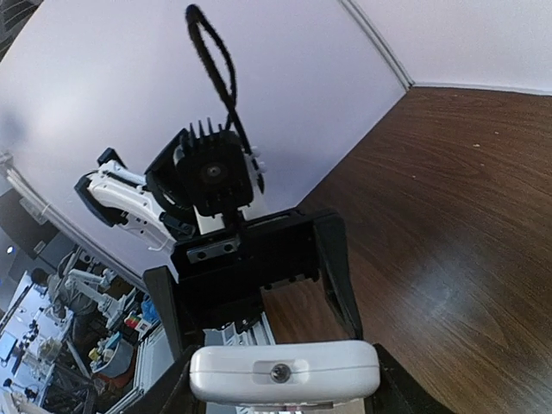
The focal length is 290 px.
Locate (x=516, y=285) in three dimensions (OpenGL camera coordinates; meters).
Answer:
(0.288, -0.098, -0.266)

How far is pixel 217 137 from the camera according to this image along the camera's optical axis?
5.68 inches

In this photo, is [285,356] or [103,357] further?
[103,357]

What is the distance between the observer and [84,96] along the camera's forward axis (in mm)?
603

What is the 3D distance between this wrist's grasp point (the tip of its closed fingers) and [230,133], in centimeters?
11.0

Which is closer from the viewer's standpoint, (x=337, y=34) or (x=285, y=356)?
(x=285, y=356)

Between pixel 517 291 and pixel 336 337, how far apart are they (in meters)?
0.275

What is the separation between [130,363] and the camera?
5.087 ft

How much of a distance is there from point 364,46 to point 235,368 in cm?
89.8

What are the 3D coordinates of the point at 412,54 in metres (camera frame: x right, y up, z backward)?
(0.375, 0.426, -0.695)

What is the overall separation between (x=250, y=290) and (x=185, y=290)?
0.155 ft

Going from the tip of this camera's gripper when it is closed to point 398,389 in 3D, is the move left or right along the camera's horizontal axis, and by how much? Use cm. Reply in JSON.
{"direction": "right", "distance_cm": 2.9}

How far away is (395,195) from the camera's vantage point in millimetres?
539

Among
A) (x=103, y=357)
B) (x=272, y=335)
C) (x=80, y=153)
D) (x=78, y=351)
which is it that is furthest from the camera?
(x=78, y=351)

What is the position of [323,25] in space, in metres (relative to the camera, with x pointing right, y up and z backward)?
(0.120, 0.503, -0.707)

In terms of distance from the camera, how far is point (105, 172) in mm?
385

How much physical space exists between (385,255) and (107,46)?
796mm

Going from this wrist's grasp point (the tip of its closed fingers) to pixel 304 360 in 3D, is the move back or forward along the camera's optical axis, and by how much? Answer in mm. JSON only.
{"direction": "back", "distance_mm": 22}

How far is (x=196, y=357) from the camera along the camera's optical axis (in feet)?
0.239

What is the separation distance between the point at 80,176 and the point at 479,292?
35.24 inches

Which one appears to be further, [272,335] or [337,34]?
[337,34]

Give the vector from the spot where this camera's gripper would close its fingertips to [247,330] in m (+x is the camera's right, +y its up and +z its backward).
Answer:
(-0.070, -0.213, -0.492)

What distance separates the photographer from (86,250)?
2.394 feet

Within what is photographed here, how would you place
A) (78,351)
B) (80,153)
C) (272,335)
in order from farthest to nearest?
(78,351), (80,153), (272,335)

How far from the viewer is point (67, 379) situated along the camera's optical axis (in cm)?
225.1

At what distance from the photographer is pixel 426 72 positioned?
27.83 inches

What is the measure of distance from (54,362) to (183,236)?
3.402 meters
